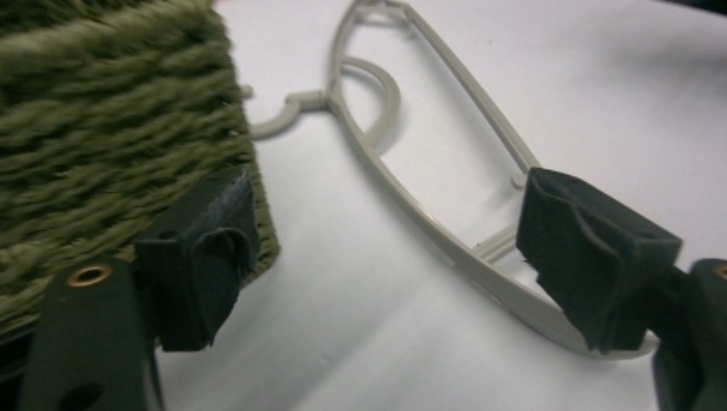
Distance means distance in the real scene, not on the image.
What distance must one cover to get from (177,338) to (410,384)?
0.101m

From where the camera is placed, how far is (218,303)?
0.080m

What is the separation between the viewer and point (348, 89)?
0.956ft

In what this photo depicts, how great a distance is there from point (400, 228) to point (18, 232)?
15.1 cm

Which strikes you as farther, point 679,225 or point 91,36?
point 679,225

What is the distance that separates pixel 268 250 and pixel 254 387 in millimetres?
57

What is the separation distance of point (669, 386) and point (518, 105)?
0.859 ft

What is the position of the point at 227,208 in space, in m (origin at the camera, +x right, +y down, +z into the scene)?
(-0.032, 0.001, 0.088)

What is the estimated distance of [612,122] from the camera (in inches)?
11.10

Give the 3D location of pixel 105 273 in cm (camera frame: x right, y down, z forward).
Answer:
(-4.8, 1.3, 6.9)

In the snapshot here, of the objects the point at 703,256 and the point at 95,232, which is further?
the point at 703,256

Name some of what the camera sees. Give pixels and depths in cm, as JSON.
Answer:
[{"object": "basket", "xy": [112, 146], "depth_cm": 9.4}]

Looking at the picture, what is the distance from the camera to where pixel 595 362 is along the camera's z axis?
0.155m

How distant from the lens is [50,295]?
0.063 m

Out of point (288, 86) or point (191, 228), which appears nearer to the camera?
point (191, 228)

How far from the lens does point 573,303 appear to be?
0.082 meters

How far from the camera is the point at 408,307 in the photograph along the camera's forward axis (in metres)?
0.168

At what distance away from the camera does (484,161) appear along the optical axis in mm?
240
